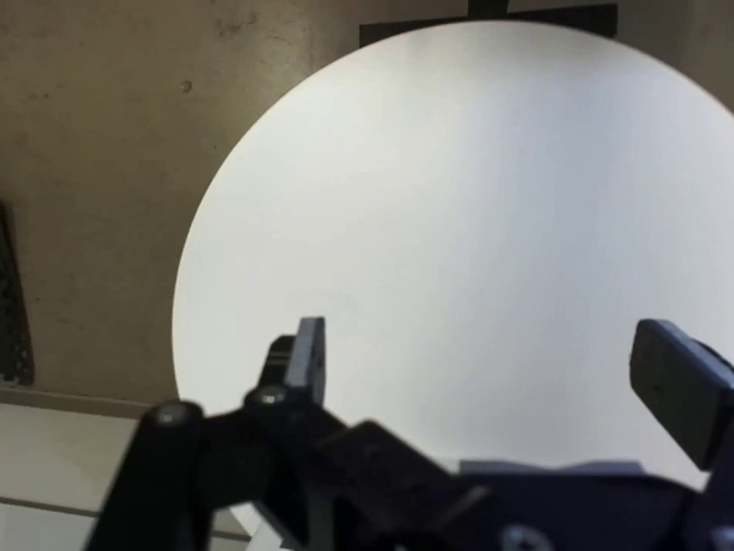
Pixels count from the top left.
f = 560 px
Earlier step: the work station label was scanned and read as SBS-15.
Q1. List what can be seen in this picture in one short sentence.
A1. There is a round white tabletop, a brownish floor, a dark gripper, a dark base or bar at the top, and part of a dark object at the left edge.

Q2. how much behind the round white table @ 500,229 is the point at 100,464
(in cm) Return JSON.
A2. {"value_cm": 70.2}

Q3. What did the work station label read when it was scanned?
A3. SBS-15

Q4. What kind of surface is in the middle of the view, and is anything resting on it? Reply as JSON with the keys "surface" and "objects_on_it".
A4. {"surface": "round white tabletop", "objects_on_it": "none clearly visible"}

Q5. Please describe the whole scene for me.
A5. The camera looks down past a dark gripper with its two fingers spread apart. Below is a round, plain white tabletop above a brownish, slightly marked floor. Pale panels show at the lower left, and part of a dark object is at the left edge.

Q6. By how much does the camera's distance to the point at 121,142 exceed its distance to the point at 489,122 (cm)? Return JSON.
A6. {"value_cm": 92.4}

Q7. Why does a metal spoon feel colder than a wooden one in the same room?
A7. Metal conducts heat away from your hand faster than wood does.

